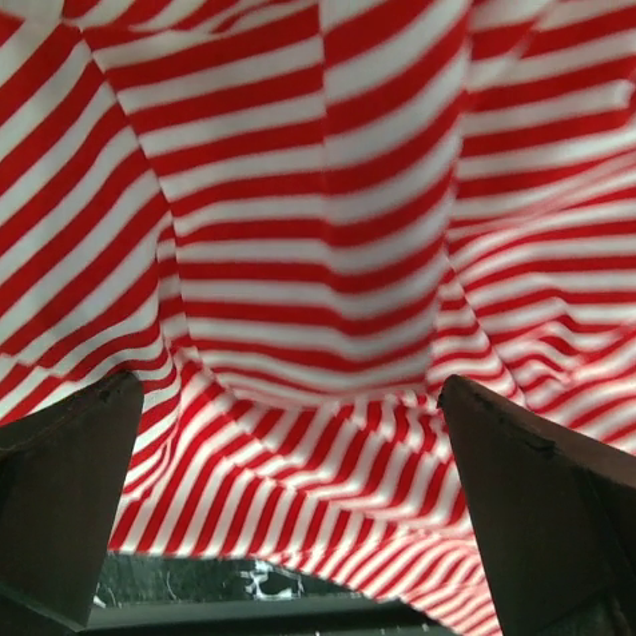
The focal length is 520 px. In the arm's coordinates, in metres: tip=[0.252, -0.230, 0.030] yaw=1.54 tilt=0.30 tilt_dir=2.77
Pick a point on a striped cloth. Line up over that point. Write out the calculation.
Striped cloth: at (297, 209)
Where the gripper would land: (293, 383)
Error right in the image ≈ -0.001 m
Error up in the image ≈ 0.055 m
Image right, in the arm's axes = (cos(yaw), sin(yaw)) = (cos(1.54), sin(1.54)) = (0.031, 1.000)
Image up, in the arm's axes = (-sin(yaw), cos(yaw)) = (-1.000, 0.031)
Move = error right * image right + error up * image up = -0.001 * (0.031, 1.000) + 0.055 * (-1.000, 0.031) = (-0.055, 0.001) m
Target = tip + move = (0.252, -0.230) + (-0.055, 0.001) = (0.197, -0.229) m
Length of the move = sqrt((-0.055)^2 + 0.001^2) = 0.055 m
Lined up already (within 0.02 m)? 0.055 >= 0.02, so no
